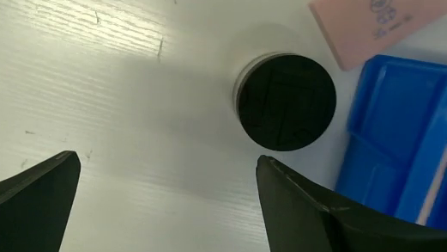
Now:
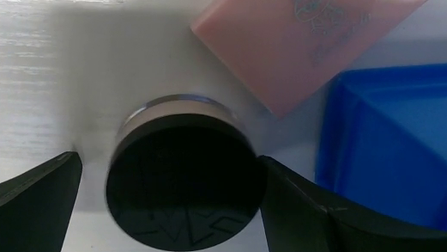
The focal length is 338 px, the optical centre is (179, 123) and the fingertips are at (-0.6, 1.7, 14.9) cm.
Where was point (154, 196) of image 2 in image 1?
[268, 98]
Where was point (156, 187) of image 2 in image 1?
[271, 92]
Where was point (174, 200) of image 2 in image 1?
[278, 105]
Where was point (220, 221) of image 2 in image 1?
[301, 132]
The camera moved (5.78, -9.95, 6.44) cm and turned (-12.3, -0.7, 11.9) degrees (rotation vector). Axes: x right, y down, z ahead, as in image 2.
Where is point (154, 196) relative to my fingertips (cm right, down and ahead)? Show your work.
Match in image 1: (268, 98)
Lens distortion: small
With the camera's turn undone = (268, 98) rotated by (12.3, 0.7, -11.9) degrees = (261, 3)
Disparity in y = 3 - 196 = -193 px
Pixels from centre = 3 - 123 = -120 px
Depth = (focal length * move down - pixels from centre * move ahead) / disparity = (338 * (-9.95) - (-120) * 6.44) / (-193) = (-3363.1 - (-772.8)) / (-193) = -2590.3 / (-193) = 13.4 cm
Right of the camera = (x - centre x) * depth / focal length = (154 - 179) * 13.4 / 338 = -1.0 cm
Down from the camera = (y - centre y) * depth / focal length = (196 - 123) * 13.4 / 338 = 2.9 cm
Offset = (right, down, depth) - fingertips = (-1.0, 2.9, 13.4) - (-0.6, 1.7, 14.9) = (-0.4, 1.2, -1.5) cm
Between the fingers? yes
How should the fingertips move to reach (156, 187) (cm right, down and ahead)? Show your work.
Match in image 1: (271, 92)
Lens distortion: small
With the camera's turn undone = (271, 92) rotated by (12.3, 0.7, -11.9) degrees = (264, -4)
Disparity in y = -4 - 187 = -191 px
Pixels from centre = -4 - 123 = -127 px
Depth = (focal length * move down - pixels from centre * move ahead) / disparity = (338 * (-9.95) - (-127) * 6.44) / (-191) = (-3363.1 - (-817.88)) / (-191) = -2545.22 / (-191) = 13.3 cm
Right of the camera = (x - centre x) * depth / focal length = (156 - 179) * 13.3 / 338 = -0.9 cm
Down from the camera = (y - centre y) * depth / focal length = (187 - 123) * 13.3 / 338 = 2.5 cm
Offset = (right, down, depth) - fingertips = (-0.9, 2.5, 13.3) - (-0.6, 1.7, 14.9) = (-0.3, 0.8, -1.6) cm
Between the fingers? yes
